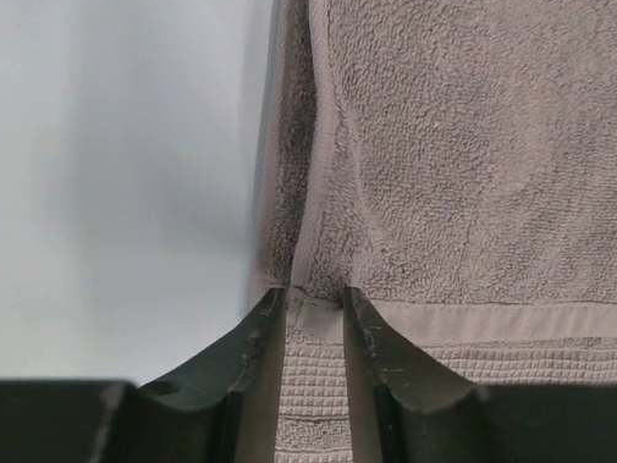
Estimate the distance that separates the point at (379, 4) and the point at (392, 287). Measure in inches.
It's about 3.8 inches.
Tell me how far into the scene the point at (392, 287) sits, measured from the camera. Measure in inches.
Somewhere near 6.7 inches.
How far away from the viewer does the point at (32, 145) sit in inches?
The point at (32, 145) sits about 5.2 inches away.
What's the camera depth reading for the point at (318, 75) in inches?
Close to 5.8 inches.
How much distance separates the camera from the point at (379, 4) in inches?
Somewhere near 5.8 inches.
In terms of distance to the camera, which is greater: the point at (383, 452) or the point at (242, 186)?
The more distant is the point at (242, 186).
